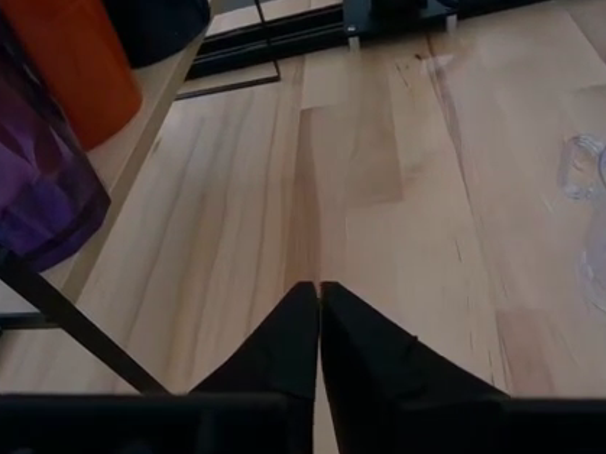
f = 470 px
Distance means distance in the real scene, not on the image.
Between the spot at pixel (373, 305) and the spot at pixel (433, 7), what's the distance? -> Approx. 37.4 cm.
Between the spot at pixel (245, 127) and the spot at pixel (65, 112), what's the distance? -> Approx. 27.6 cm.
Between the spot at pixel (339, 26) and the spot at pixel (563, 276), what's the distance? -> Approx. 39.9 cm.
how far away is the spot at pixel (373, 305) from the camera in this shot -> Approx. 31.8 cm.
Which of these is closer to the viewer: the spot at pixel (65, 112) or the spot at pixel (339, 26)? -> The spot at pixel (65, 112).
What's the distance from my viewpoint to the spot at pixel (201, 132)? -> Approx. 51.8 cm.
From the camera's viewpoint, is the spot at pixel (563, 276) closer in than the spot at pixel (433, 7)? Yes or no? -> Yes.
